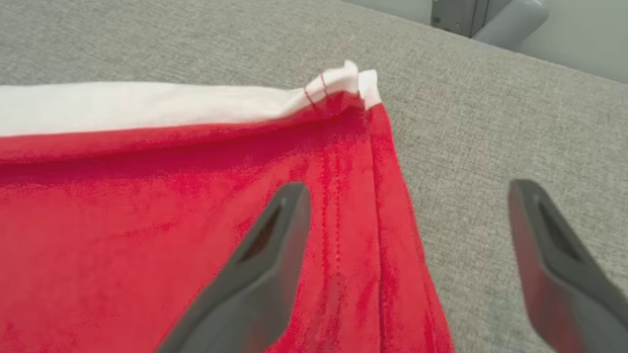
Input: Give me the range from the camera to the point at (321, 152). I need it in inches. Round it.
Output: About 7 in.
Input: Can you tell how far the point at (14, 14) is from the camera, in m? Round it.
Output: About 0.23 m.
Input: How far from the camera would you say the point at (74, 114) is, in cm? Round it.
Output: About 19 cm.
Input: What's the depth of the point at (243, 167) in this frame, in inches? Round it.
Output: About 7 in.
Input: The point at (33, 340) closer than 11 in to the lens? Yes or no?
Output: Yes.
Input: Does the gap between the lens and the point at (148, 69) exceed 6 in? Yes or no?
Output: Yes.
